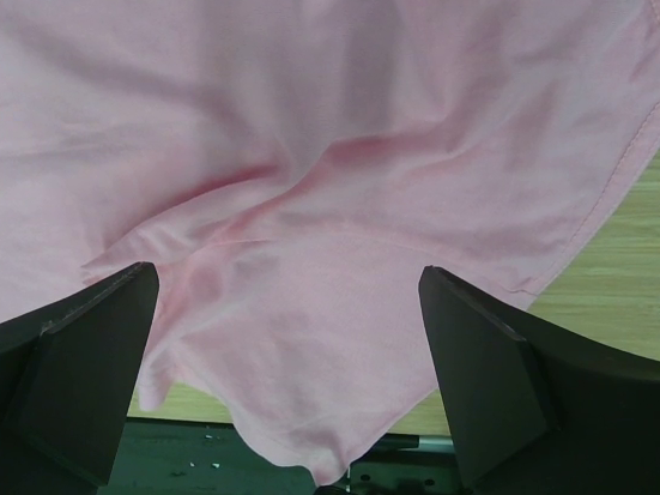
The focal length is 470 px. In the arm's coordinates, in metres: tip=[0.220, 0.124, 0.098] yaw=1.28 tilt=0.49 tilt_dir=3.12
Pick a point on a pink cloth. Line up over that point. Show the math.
Pink cloth: pixel (297, 118)
Going straight down, the gripper lands at: (312, 184)
Gap right in the picture ~ -0.007 m
Gap up in the picture ~ 0.031 m
Picture right, in the arm's axes = (cos(yaw), sin(yaw)) = (cos(1.28), sin(1.28)) = (0.287, 0.958)
Picture up, in the arm's axes = (-sin(yaw), cos(yaw)) = (-0.958, 0.287)
Move = gap right * picture right + gap up * picture up = -0.007 * (0.287, 0.958) + 0.031 * (-0.958, 0.287) = (-0.032, 0.002) m
Target = tip + move = (0.220, 0.124) + (-0.032, 0.002) = (0.188, 0.126) m
Length of the move = sqrt((-0.032)**2 + 0.002**2) = 0.032 m
Lined up before moving (within 0.02 m)? 0.032 >= 0.02, so no
